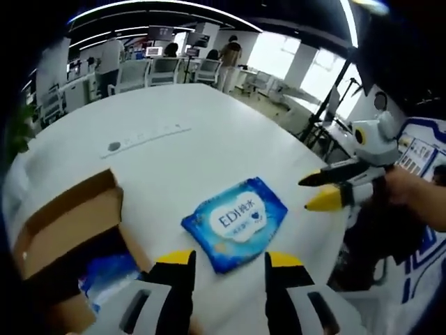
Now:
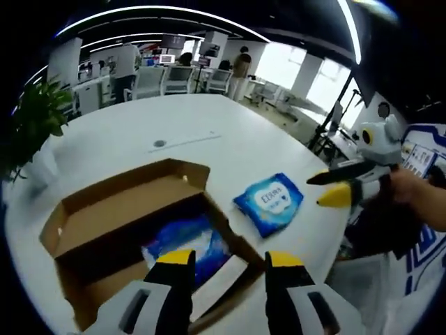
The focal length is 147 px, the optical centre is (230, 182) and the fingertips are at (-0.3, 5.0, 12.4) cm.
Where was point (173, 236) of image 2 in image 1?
[101, 273]
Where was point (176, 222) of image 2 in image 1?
[103, 258]
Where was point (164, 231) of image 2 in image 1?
[92, 267]
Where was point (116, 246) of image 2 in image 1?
[59, 277]
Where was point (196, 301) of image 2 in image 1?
out of view
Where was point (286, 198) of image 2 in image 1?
[259, 217]
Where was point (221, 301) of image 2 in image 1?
out of view
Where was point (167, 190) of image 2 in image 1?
[96, 216]
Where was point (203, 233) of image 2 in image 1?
[129, 274]
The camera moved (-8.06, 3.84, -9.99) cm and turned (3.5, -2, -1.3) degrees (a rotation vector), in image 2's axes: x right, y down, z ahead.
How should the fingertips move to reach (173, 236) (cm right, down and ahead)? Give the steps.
In image 1: (101, 273)
Lens distortion: too large to triangulate
Depth ~ 20.0 cm
Right of the camera ~ -8.6 cm
Down from the camera ~ 8.2 cm
From the fingertips = (right, down, depth) - fingertips = (-8.6, 8.2, 20.0) - (-0.3, 5.0, 12.4) = (-8.3, 3.2, 7.6) cm
Would the fingertips close on that exact spot? no
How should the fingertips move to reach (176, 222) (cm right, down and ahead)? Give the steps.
In image 1: (103, 258)
Lens distortion: too large to triangulate
Depth ~ 21.4 cm
Right of the camera ~ -8.4 cm
Down from the camera ~ 6.3 cm
From the fingertips = (right, down, depth) - fingertips = (-8.4, 6.3, 21.4) - (-0.3, 5.0, 12.4) = (-8.1, 1.3, 9.0) cm
Would the fingertips close on that exact spot? no
